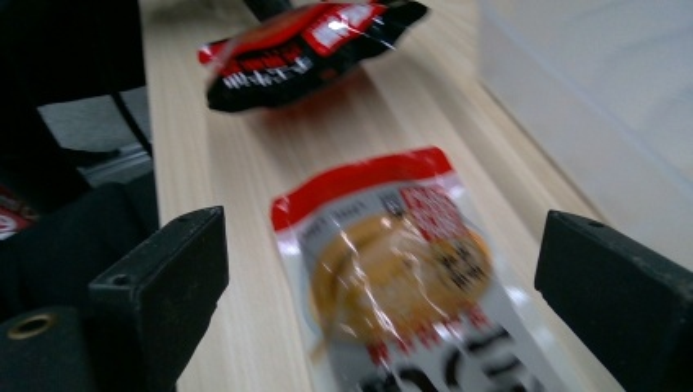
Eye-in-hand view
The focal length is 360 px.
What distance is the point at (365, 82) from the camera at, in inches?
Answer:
From the viewpoint of this photo, the point at (365, 82) is 9.1 inches away.
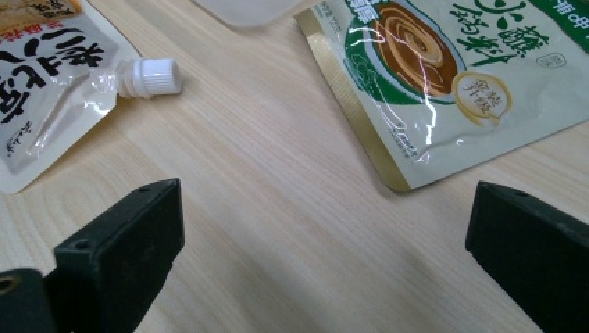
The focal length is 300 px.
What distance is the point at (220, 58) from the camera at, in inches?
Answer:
From the viewpoint of this photo, the point at (220, 58) is 6.7 inches away.
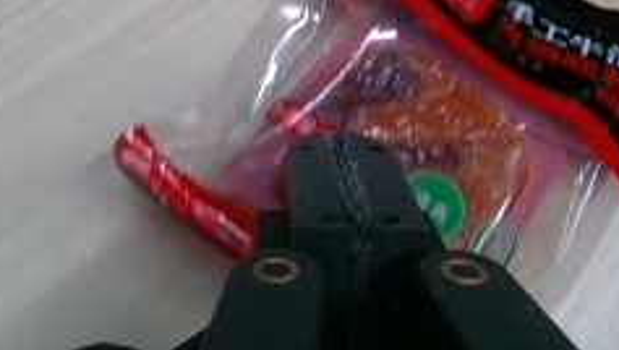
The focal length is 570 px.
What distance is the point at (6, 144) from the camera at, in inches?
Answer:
From the viewpoint of this photo, the point at (6, 144) is 5.8 inches away.
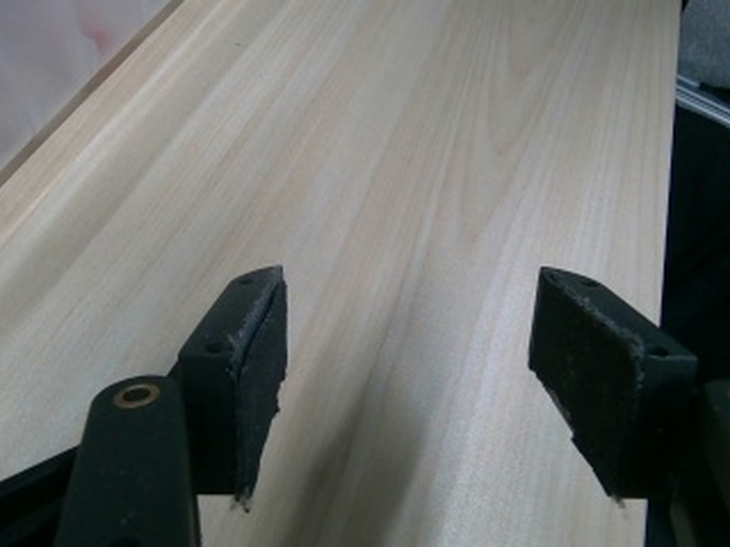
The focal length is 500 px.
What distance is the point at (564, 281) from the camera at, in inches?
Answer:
From the viewpoint of this photo, the point at (564, 281) is 3.6 inches away.
